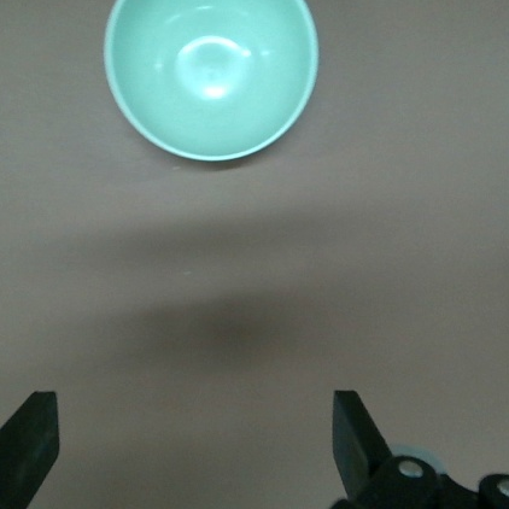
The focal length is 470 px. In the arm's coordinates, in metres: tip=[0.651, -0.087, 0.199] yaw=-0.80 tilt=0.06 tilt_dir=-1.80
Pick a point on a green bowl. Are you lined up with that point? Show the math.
Green bowl: at (212, 41)
Going straight down, the gripper lands at: (204, 267)
Offset right in the image ≈ 0.011 m
Offset up in the image ≈ 0.169 m
Image right, in the arm's axes = (cos(yaw), sin(yaw)) = (cos(-0.80), sin(-0.80)) = (0.697, -0.717)
Image up, in the arm's axes = (-sin(yaw), cos(yaw)) = (0.717, 0.697)
Move = offset right · image right + offset up · image up = 0.011 · (0.697, -0.717) + 0.169 · (0.717, 0.697) = (0.129, 0.110) m
Goal = tip + move = (0.651, -0.087) + (0.129, 0.110) = (0.780, 0.023) m
Length of the move = √(0.129² + 0.110²) = 0.170 m
Lined up (within 0.02 m)? 0.170 ≥ 0.02, so no
